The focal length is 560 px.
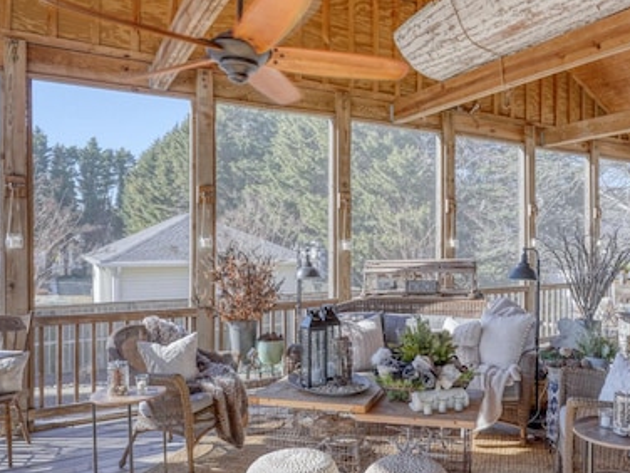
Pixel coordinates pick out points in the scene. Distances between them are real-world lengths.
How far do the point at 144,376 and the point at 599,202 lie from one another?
758 cm

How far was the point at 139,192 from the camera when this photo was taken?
18.9 ft

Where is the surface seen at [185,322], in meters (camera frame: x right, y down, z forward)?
(-1.27, 0.87, 5.81)

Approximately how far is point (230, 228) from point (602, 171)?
22.6ft

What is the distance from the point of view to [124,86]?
567 cm

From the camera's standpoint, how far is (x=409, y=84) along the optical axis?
23.0ft

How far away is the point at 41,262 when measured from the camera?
17.7 feet

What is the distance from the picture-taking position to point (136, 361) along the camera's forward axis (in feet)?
13.2

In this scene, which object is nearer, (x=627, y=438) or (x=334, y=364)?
(x=627, y=438)

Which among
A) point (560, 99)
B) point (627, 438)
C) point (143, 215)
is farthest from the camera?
point (560, 99)

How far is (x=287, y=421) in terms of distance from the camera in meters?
4.37

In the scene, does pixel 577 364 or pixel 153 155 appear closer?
pixel 577 364

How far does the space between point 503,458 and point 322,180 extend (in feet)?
12.6

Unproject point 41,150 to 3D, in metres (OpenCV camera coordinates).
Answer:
(-2.40, -0.76, 5.39)

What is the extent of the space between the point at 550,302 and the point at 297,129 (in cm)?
473

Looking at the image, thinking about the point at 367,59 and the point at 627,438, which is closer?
the point at 627,438

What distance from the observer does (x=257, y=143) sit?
20.6 feet

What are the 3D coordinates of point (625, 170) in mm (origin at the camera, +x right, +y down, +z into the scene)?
(5585, -1195, 9506)

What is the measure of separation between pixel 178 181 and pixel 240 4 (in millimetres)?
2926

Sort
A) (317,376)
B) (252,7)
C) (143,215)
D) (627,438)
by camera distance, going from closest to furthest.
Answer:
(627,438), (252,7), (317,376), (143,215)

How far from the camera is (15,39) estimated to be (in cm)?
516

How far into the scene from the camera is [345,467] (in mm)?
3644

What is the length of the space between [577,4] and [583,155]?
7.00 meters
